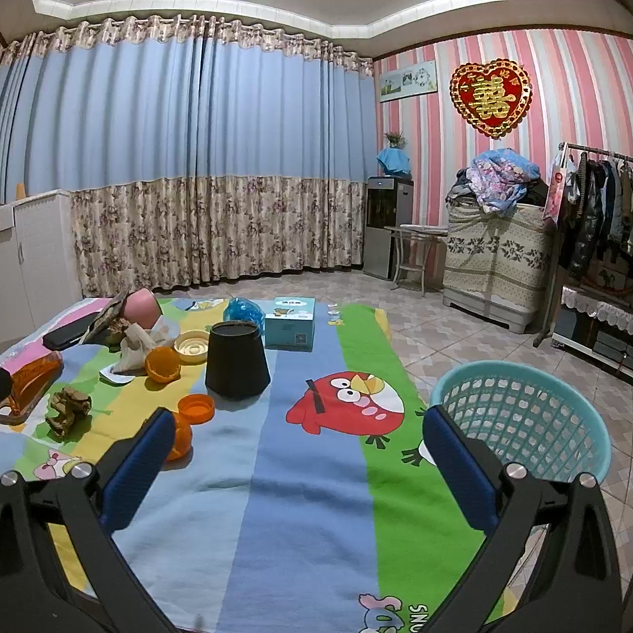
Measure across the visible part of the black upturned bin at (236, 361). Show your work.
True size ≈ 6.8 cm
Edge pixels: (207, 360), (266, 360)
Apparent size = 266 - 207 = 59 px
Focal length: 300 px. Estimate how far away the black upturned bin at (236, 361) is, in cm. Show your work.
Distance from the camera = focal length × true size / apparent size = 300 × 6.8 / 59 = 34.6 cm
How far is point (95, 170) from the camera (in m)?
1.718
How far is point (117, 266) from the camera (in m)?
2.084
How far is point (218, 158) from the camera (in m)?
2.213
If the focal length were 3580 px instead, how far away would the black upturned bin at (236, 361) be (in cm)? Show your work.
Distance from the camera = focal length × true size / apparent size = 3580 × 6.8 / 59 = 412.6 cm
